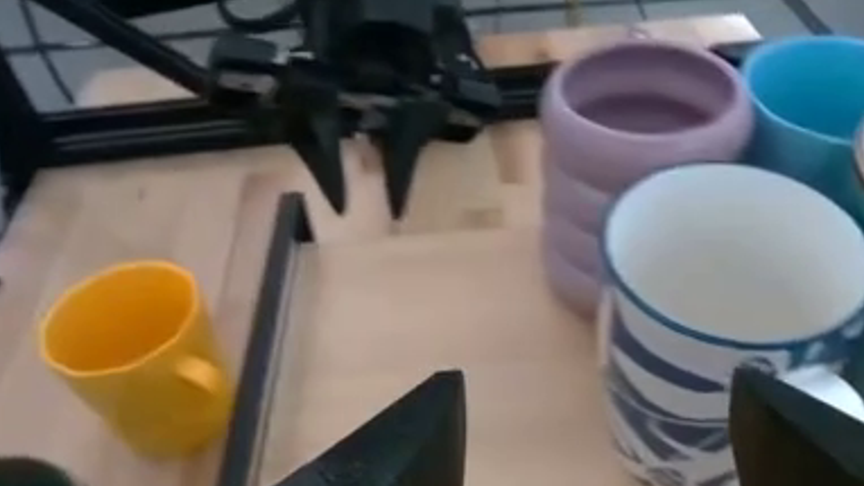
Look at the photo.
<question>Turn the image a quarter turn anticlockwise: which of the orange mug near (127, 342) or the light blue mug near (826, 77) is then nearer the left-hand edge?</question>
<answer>the light blue mug</answer>
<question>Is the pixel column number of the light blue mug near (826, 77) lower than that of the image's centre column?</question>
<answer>no</answer>
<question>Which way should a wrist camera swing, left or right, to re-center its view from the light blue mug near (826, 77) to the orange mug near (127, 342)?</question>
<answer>left</answer>
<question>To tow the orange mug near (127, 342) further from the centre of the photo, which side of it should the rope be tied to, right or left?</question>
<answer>left</answer>
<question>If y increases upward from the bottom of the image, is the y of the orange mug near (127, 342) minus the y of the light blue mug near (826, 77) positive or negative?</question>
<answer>negative</answer>
